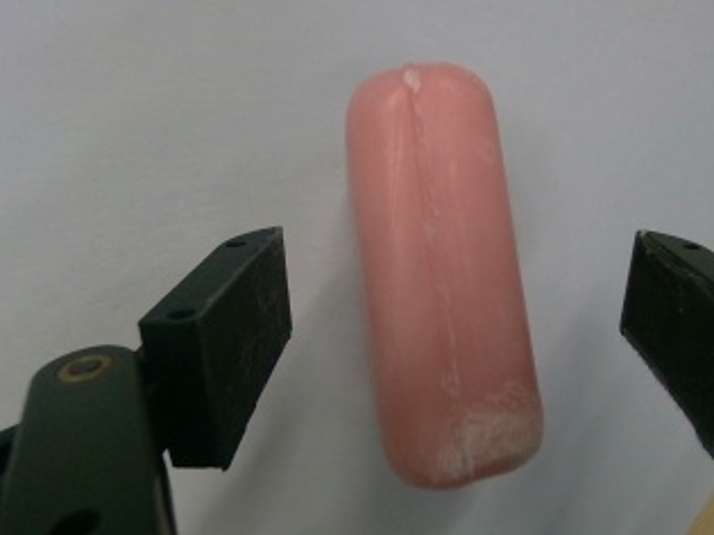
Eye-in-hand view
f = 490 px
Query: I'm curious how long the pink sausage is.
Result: 7.5 cm
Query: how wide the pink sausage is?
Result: 2.9 cm
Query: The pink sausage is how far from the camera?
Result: 8.3 cm
